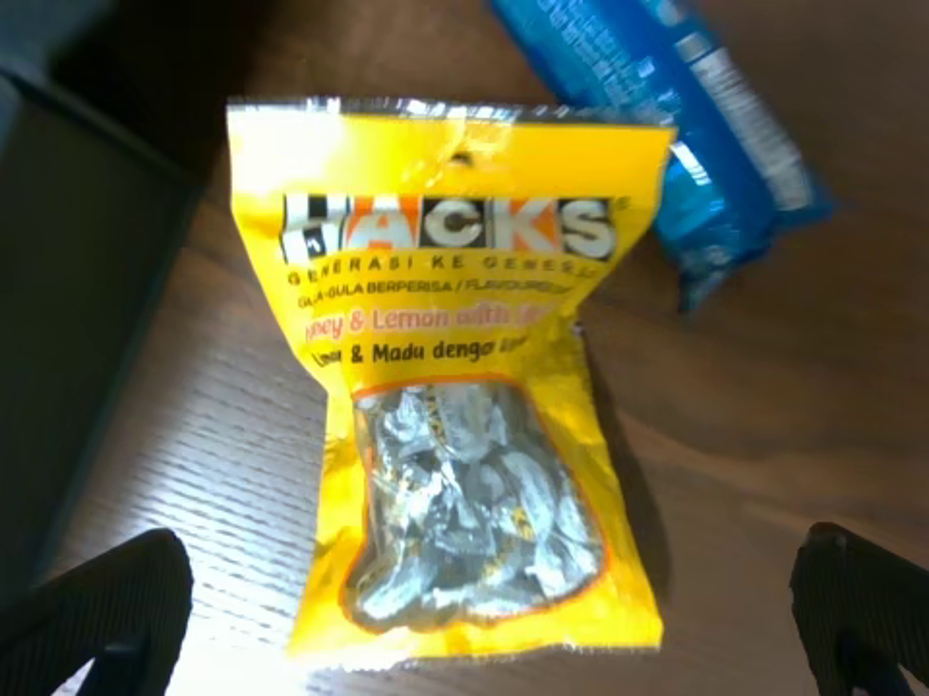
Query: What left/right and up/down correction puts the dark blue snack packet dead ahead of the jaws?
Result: Right by 3.6 cm and up by 7.2 cm.
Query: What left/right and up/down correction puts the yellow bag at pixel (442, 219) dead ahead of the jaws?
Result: Left by 1.2 cm and up by 3.3 cm.
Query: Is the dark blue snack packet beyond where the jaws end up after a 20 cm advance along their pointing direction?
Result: No.
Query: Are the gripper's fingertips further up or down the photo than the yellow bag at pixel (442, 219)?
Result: Down.
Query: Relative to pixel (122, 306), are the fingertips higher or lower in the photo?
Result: Lower.
